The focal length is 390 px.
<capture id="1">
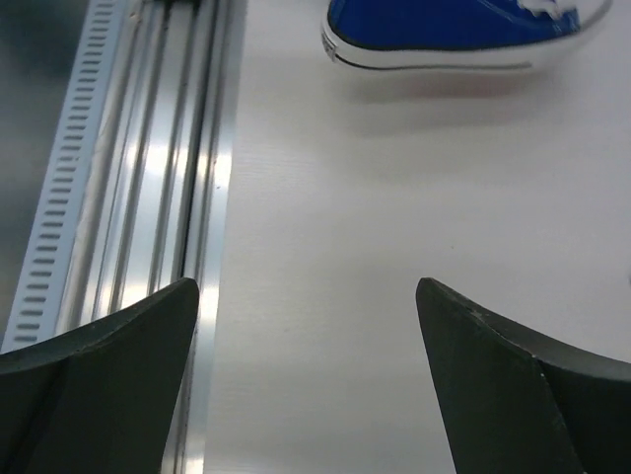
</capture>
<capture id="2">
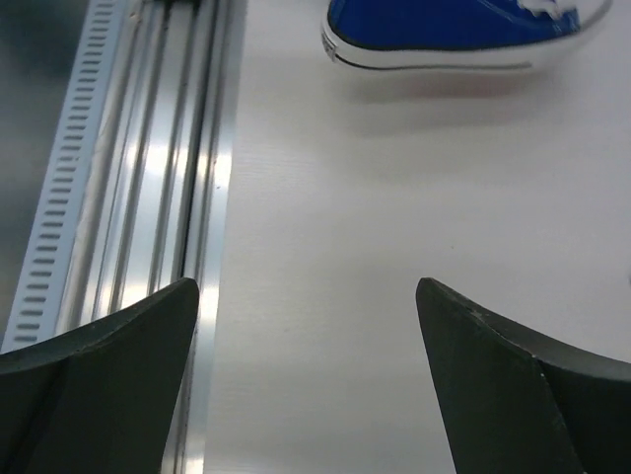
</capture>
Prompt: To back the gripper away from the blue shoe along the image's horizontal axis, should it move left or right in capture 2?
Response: Left

